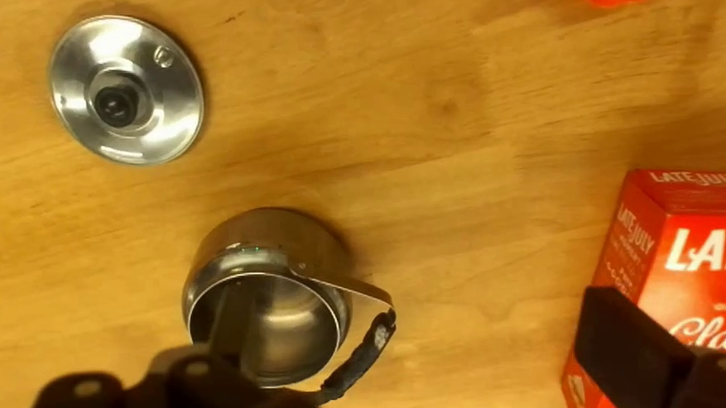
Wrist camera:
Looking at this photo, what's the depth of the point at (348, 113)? About 15.2 inches.
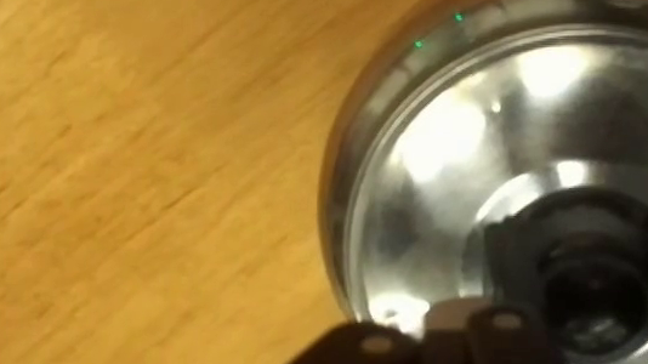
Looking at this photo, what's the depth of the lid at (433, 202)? About 6.9 inches.
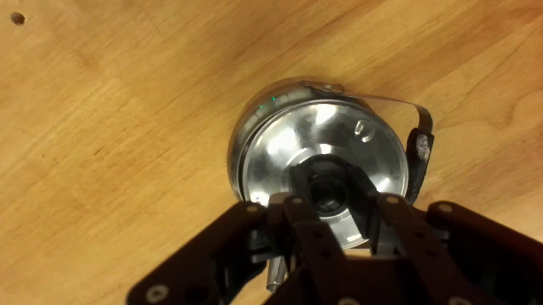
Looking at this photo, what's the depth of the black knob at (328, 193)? About 6.5 inches.
